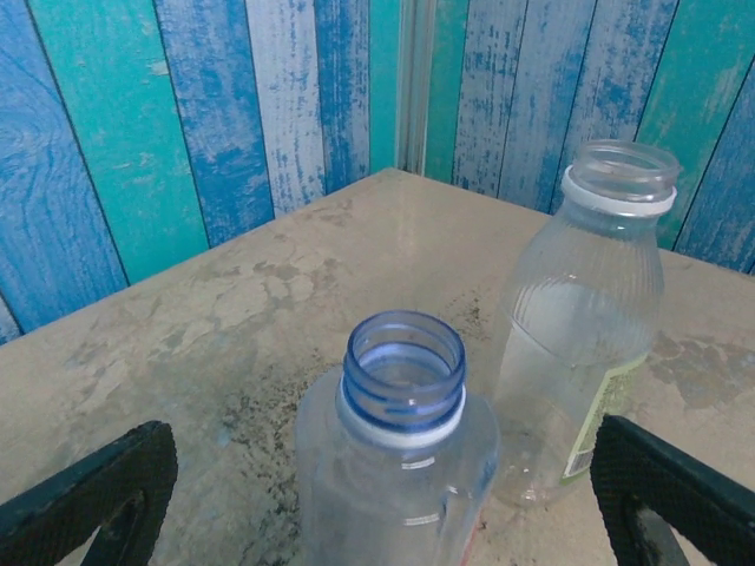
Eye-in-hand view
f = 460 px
I need to know whether the yellowish label @ (x=611, y=394) is less than 40 centimetres from the hand's fingertips.

Yes

Forward gap along the tool axis between gripper tips and the bottle @ (x=396, y=448)?

Approx. 0.6 centimetres

How far is the bottle @ (x=396, y=448) displaced sideways from the gripper fingers?

Right by 0.3 centimetres

